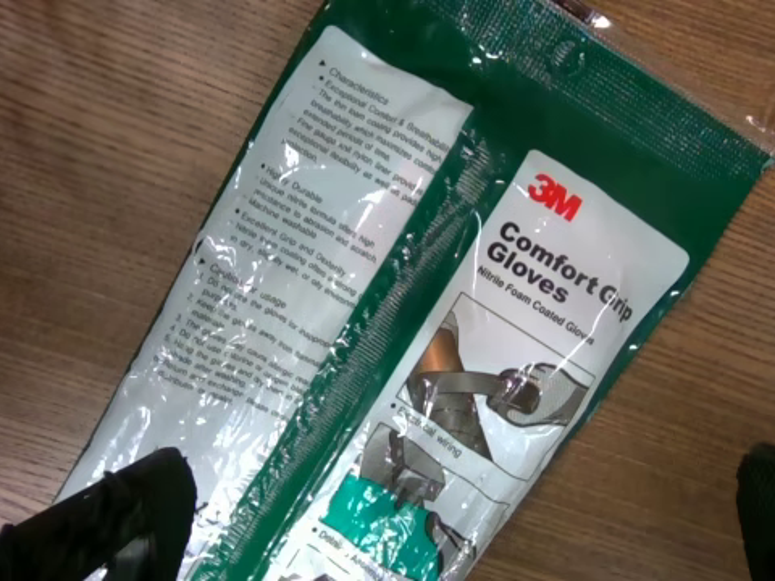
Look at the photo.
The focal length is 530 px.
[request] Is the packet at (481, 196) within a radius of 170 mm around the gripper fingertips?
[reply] Yes.
